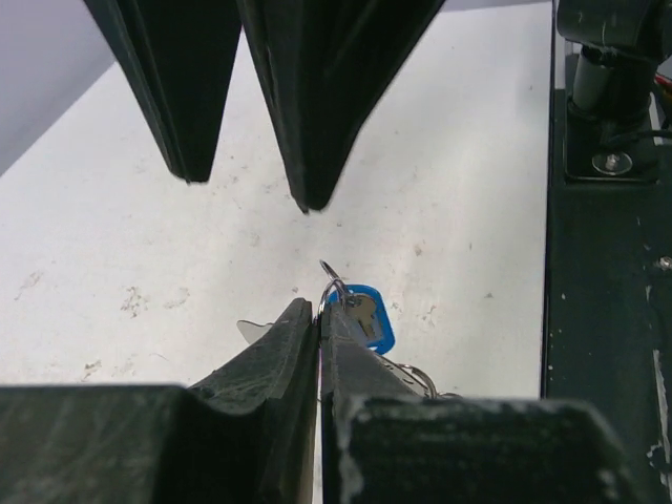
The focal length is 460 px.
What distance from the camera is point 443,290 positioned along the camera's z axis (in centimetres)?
35.6

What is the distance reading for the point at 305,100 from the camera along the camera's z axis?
4.49 inches

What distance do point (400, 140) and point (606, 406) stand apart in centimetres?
31.4

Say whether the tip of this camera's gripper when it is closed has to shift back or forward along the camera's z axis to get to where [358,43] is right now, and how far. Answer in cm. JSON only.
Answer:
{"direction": "back", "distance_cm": 3.0}

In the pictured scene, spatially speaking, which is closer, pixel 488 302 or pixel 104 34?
pixel 104 34

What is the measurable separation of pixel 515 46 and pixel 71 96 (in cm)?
68.6

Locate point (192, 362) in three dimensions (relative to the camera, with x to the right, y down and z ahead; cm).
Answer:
(-11.6, 8.9, 36.4)

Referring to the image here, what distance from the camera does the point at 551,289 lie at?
335 mm

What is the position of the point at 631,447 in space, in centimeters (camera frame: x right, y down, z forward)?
(17.1, 11.3, 25.9)

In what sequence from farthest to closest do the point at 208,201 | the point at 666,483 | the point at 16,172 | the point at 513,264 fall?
1. the point at 16,172
2. the point at 208,201
3. the point at 513,264
4. the point at 666,483

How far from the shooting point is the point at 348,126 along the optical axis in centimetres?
13.2

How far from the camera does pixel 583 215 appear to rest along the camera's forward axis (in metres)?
0.369

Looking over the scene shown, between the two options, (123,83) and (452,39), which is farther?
(123,83)

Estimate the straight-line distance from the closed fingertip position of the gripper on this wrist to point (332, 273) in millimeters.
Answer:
229

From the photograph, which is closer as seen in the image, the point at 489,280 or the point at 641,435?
the point at 641,435

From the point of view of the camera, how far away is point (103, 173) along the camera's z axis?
0.577m

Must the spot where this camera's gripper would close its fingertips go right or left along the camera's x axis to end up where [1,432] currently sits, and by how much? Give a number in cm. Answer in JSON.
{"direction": "left", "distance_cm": 1.8}

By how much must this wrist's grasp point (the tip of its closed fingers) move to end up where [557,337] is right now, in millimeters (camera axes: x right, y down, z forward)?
(158, 40, 162)

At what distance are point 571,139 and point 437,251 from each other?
17.1 centimetres

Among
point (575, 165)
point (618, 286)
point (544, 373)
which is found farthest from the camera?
point (575, 165)

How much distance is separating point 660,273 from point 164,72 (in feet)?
1.138

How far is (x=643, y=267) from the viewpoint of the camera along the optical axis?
0.329 metres

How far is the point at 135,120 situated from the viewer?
64.7cm

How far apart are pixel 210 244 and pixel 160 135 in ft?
1.020

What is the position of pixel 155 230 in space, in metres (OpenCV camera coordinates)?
(-0.191, -0.023, 0.480)

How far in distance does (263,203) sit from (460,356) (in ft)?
0.833

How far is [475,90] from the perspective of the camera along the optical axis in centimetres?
50.9
